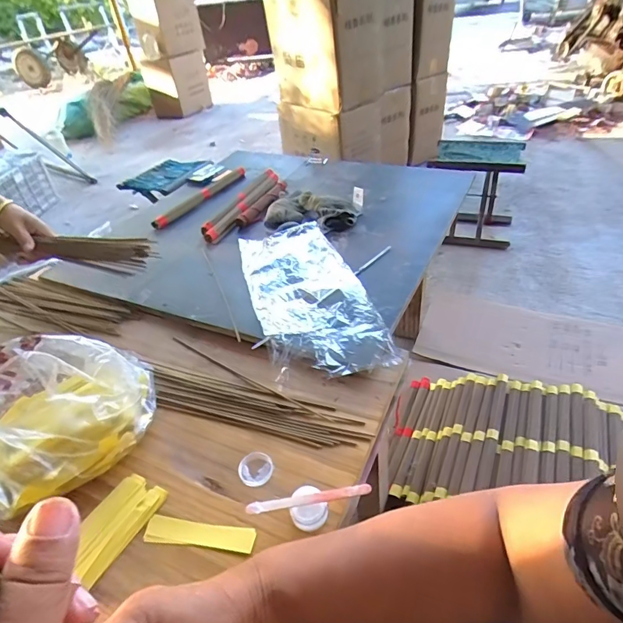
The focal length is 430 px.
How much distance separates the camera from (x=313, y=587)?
10.82 inches

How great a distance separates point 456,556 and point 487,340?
3.078ft

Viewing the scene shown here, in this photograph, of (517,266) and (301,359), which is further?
(517,266)

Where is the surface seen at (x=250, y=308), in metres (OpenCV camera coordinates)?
(-0.093, -0.005, 0.653)

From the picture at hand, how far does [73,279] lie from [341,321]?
0.52 meters

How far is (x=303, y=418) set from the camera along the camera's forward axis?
523 millimetres

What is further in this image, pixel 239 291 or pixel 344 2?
pixel 344 2

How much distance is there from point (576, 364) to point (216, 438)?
0.94m

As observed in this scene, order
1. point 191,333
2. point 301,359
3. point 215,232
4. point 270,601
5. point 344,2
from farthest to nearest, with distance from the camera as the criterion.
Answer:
point 344,2 > point 215,232 > point 191,333 > point 301,359 > point 270,601

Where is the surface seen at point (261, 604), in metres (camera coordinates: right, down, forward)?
(-0.031, 0.180, 0.264)

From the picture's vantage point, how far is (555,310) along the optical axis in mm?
1216

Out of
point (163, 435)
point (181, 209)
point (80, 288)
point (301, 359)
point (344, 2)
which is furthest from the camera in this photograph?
point (344, 2)

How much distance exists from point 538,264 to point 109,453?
1.36 m

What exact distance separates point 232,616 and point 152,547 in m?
0.21

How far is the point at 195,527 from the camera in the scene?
1.430 ft

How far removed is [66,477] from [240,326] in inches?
11.16

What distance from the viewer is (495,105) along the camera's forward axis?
8.039 feet

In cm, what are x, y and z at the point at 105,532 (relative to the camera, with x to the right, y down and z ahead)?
(-20.7, 22.2, 43.3)

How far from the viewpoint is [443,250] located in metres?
1.47

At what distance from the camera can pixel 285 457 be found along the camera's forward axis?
489 mm

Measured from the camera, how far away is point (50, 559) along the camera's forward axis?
14.9 centimetres

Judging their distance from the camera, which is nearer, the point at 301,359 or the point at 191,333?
the point at 301,359

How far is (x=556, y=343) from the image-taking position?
1121 millimetres
